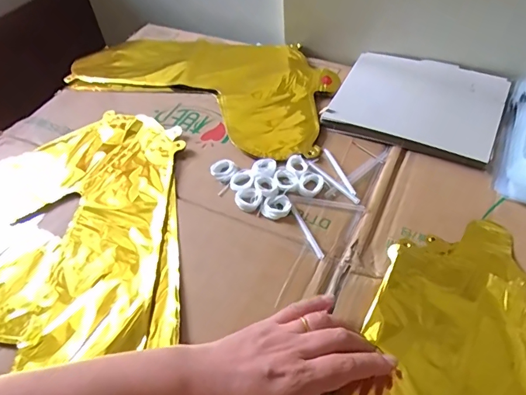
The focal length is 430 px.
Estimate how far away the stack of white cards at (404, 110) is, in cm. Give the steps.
Endpoints: (340, 85), (498, 125)
Real span ~ 20.4 cm
Apparent span = sqrt((498 - 340)**2 + (125 - 85)**2) = 163 px
Distance from the camera = focal length * real span / apparent span = 430 * 20.4 / 163 = 53.8 cm
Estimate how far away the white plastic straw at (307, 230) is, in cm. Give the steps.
Endpoints: (291, 206), (322, 259)
Real span ~ 6.1 cm
Apparent span = sqrt((322 - 291)**2 + (259 - 206)**2) = 61 px
Distance from the camera = focal length * real span / apparent span = 430 * 6.1 / 61 = 43.0 cm
